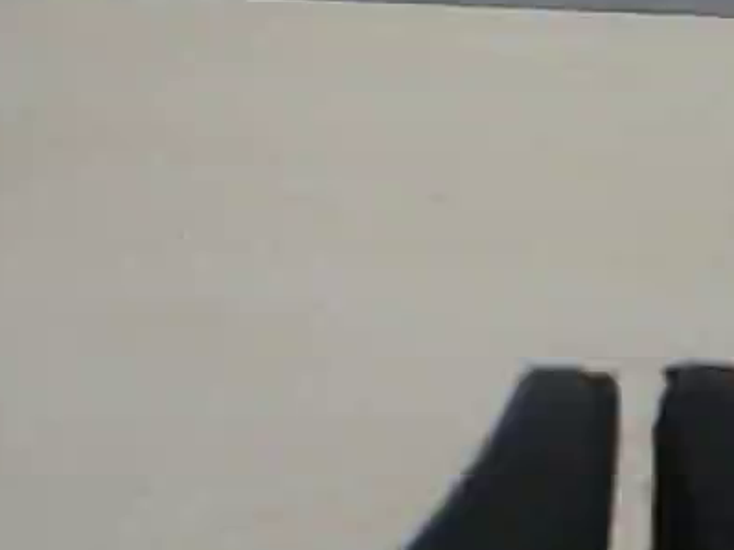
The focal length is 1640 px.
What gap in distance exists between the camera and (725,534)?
90mm

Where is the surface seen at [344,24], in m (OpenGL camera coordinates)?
(-0.009, 0.101, -0.667)

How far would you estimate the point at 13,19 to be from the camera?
672mm

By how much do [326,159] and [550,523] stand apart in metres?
0.484

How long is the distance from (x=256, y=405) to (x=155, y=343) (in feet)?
0.140

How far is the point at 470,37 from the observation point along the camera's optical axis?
0.657 meters

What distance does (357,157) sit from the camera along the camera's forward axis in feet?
1.885

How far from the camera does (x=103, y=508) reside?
1.392 feet

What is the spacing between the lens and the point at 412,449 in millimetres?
440

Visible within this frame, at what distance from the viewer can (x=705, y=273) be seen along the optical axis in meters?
0.508

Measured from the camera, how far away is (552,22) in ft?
2.202

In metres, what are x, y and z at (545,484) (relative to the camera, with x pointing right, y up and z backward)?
(0.010, -0.012, -0.096)

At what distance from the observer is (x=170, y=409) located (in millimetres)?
457

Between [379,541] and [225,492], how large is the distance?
43mm

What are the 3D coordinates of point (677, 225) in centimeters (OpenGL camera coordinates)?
(10.1, 1.6, -53.4)

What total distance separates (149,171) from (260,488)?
16.9 centimetres
